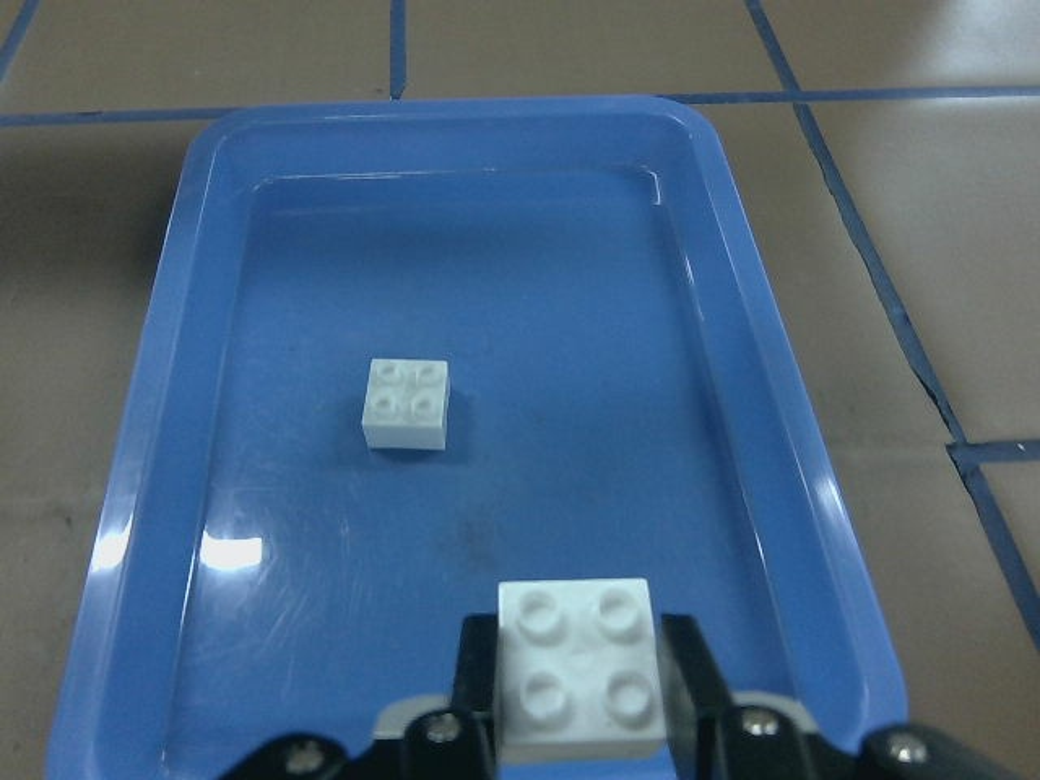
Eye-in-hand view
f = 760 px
How far back from the lens is the blue tray?
(a) 455 millimetres
(b) 285 millimetres
b
What's the actual width across the block at <407, 398>?
(a) 32 millimetres
(b) 61 millimetres
a
From the camera, how far is the block at <407, 398>?
(a) 434 millimetres
(b) 216 millimetres
(c) 307 millimetres
(d) 616 millimetres
c
